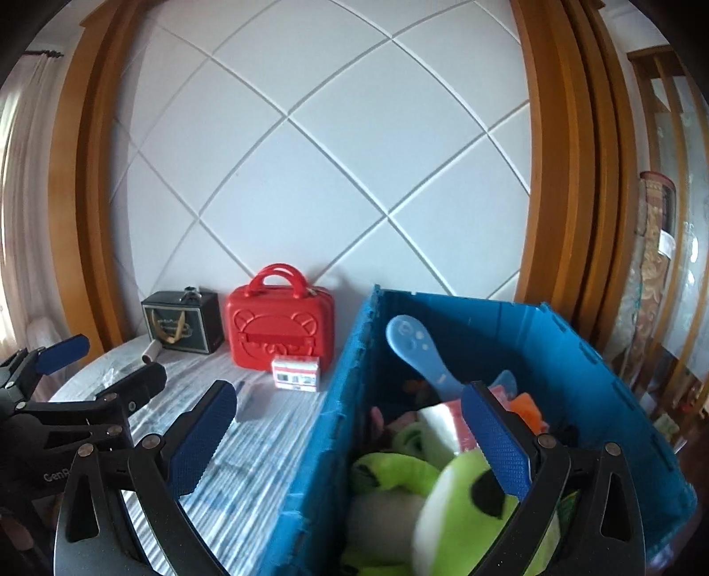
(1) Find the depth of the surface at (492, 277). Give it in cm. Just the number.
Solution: 74.9
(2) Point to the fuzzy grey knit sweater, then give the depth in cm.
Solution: no fuzzy grey knit sweater in this image
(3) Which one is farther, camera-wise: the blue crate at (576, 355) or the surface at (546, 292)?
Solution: surface at (546, 292)
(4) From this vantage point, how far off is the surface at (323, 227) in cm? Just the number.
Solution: 71.9
